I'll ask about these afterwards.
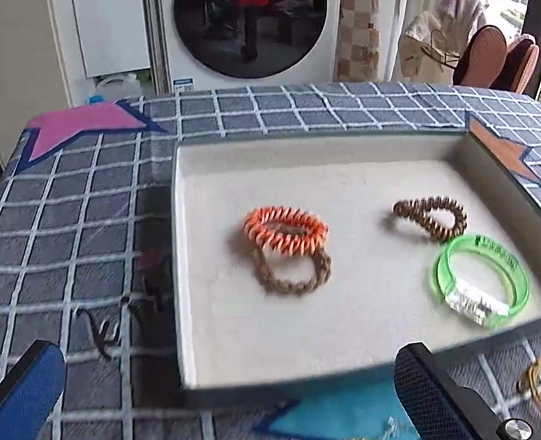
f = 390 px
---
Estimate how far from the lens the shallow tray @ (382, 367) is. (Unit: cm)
18.2
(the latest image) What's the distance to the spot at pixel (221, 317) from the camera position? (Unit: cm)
23.1
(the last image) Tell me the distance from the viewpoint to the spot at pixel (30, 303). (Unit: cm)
22.9
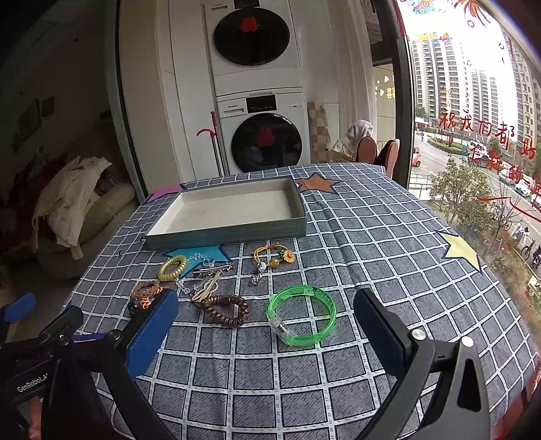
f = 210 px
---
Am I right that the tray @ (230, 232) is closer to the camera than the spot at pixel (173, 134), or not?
yes
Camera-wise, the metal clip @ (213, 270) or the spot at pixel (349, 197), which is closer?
metal clip @ (213, 270)
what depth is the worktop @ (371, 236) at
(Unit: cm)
31.4
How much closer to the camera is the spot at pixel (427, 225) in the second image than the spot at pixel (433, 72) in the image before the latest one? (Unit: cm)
68.6
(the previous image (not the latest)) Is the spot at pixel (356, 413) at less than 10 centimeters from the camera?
no
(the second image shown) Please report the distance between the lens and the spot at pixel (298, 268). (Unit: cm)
28.0
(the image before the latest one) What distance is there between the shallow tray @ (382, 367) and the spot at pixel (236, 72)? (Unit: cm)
122.8
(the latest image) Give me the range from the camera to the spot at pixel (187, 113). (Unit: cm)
121.5
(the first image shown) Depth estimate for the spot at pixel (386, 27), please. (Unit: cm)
136.7
